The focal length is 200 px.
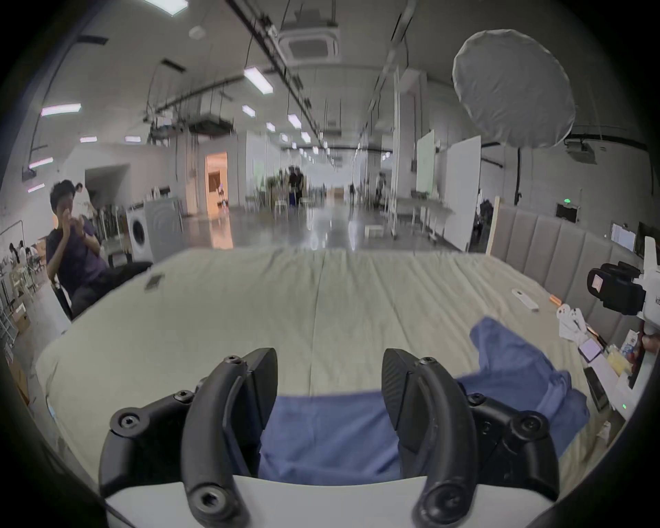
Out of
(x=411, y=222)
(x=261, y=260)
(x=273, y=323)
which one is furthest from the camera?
(x=411, y=222)

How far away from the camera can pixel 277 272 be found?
0.740m

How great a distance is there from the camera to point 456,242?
2742 millimetres

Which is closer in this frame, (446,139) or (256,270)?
(256,270)

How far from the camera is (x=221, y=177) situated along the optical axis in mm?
6030

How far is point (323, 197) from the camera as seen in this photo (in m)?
6.554

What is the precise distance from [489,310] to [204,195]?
8046 millimetres

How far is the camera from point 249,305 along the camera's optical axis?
1.716ft

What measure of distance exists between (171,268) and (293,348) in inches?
30.82

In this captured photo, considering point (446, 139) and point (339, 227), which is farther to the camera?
point (446, 139)

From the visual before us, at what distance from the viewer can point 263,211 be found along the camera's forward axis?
586.2 cm

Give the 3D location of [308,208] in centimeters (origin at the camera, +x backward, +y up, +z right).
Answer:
(-619.7, 183.0, -72.2)

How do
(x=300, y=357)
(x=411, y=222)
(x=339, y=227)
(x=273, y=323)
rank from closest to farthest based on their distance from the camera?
(x=300, y=357) < (x=273, y=323) < (x=339, y=227) < (x=411, y=222)

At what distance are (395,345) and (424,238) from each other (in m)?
3.500

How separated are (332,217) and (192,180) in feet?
17.851

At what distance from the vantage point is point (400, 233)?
12.060ft

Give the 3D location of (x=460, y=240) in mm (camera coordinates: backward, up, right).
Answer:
(-2639, 385, 2041)

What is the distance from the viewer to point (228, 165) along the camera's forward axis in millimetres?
5852

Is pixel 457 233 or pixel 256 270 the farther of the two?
pixel 457 233

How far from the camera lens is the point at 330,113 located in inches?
234.10

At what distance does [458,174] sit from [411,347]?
337.0cm

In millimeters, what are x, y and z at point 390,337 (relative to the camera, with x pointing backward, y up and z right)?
(-420, -167, 138)

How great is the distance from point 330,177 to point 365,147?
1.772 meters
